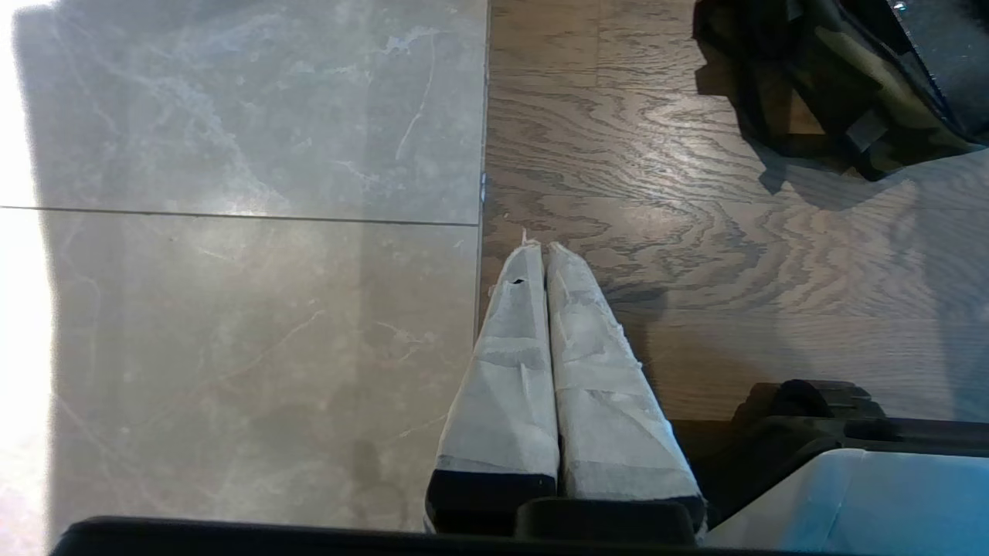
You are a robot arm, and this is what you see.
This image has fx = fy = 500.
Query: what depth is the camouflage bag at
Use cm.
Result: 43.1 cm.
